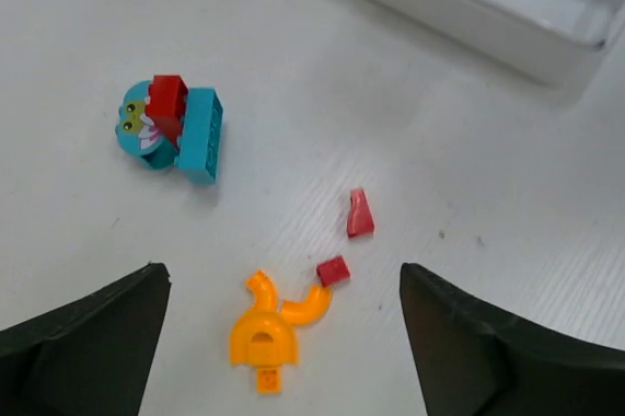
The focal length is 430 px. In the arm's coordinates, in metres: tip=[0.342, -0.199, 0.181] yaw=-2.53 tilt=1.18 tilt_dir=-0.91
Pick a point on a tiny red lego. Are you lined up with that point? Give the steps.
Tiny red lego: at (332, 272)
Where the gripper would land if lowered straight down: (315, 314)
Error right in the picture ~ 0.012 m
Error up in the picture ~ 0.028 m
Picture right, in the arm's axes = (cos(yaw), sin(yaw)) = (cos(-2.53), sin(-2.53)) = (-0.819, -0.574)
Picture up, in the arm's axes = (-sin(yaw), cos(yaw)) = (0.574, -0.819)
Move = error right * picture right + error up * picture up = 0.012 * (-0.819, -0.574) + 0.028 * (0.574, -0.819) = (0.006, -0.030) m
New position = tip + move = (0.342, -0.199) + (0.006, -0.030) = (0.348, -0.229) m
Length of the move = sqrt(0.006**2 + (-0.030)**2) = 0.031 m
Lined up (within 0.02 m)? 0.031 >= 0.02, so no
